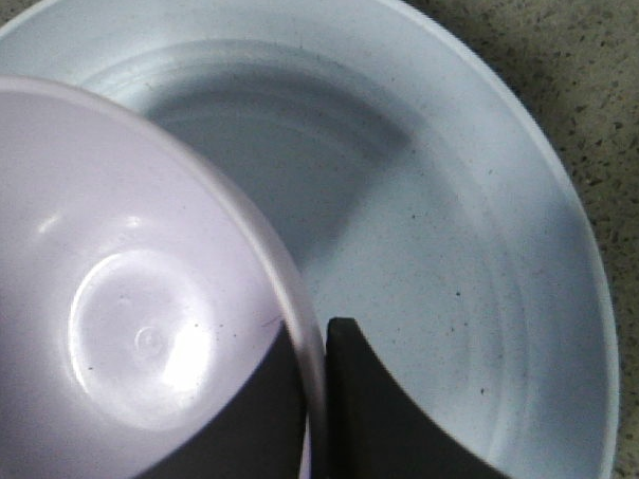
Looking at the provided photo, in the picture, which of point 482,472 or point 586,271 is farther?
point 586,271

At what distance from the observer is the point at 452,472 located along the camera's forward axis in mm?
64

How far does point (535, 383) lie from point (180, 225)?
4.25 inches

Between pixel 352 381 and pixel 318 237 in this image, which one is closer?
pixel 352 381

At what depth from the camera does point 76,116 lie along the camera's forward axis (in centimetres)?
11.5

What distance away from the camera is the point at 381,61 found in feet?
0.504

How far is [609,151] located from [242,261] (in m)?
0.111

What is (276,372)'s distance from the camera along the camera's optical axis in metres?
0.091

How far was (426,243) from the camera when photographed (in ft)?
0.517

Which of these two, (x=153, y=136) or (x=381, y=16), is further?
(x=381, y=16)

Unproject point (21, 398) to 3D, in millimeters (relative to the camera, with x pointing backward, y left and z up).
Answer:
(-159, 88, -47)

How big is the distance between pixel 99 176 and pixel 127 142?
24 mm

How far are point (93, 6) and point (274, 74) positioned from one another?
6.0 cm

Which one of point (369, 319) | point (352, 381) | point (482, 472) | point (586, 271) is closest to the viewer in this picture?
point (482, 472)

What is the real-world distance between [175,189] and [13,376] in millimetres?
77

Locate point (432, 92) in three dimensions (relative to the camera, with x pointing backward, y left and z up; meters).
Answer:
(-0.151, -0.033, 0.043)

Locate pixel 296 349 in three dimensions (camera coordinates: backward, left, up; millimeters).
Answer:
(-98, 4, -21)

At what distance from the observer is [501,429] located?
0.485 ft

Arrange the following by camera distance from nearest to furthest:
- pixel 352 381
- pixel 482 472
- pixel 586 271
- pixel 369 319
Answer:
1. pixel 482 472
2. pixel 352 381
3. pixel 586 271
4. pixel 369 319

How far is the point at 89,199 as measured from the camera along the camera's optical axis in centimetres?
15.1

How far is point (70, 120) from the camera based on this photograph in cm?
11.7

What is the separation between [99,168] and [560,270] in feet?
0.414

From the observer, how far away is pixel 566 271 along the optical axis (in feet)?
0.458
